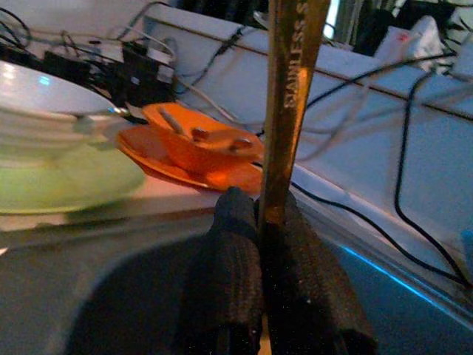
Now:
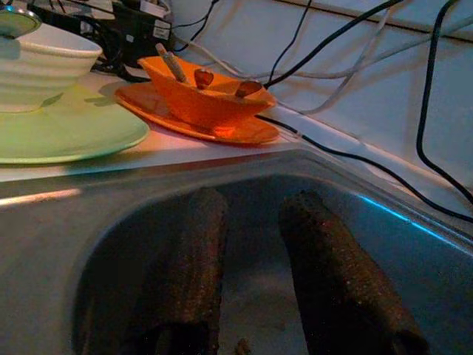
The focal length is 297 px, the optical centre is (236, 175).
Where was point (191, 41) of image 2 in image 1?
[192, 86]
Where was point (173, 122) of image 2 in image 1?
[168, 168]
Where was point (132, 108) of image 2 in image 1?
[131, 154]
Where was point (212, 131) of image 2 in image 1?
[205, 177]
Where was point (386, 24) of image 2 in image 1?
[370, 88]
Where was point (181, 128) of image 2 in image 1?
[175, 175]
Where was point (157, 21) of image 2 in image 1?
[161, 66]
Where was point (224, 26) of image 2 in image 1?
[223, 75]
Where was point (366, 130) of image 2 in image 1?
[351, 181]
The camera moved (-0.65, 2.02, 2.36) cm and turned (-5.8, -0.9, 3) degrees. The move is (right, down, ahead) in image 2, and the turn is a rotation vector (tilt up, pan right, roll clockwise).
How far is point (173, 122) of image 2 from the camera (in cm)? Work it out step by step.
Match in image 1: (168, 168)
Lens distortion: small
Without the rotation = (168, 168) rotated by (5.8, 0.9, -3) degrees = (171, 141)
Parallax in y = 141 - 122 = 19 px
Pixels from centre = 141 - 175 = -34 px
Depth = (focal length · move down - pixels from centre · move ahead) / parallax = (297 · 2.02 - (-34) · 2.36) / 19 = (599.94 - (-80.24)) / 19 = 680.18 / 19 = 35.8 cm
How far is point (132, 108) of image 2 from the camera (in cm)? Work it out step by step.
Match in image 1: (131, 154)
Lens distortion: small
Without the rotation = (131, 154) rotated by (5.8, 0.9, -3) degrees = (133, 129)
Parallax in y = 129 - 108 = 21 px
Pixels from centre = 129 - 175 = -46 px
Depth = (focal length · move down - pixels from centre · move ahead) / parallax = (297 · 2.02 - (-46) · 2.36) / 21 = (599.94 - (-108.56)) / 21 = 708.5 / 21 = 33.7 cm
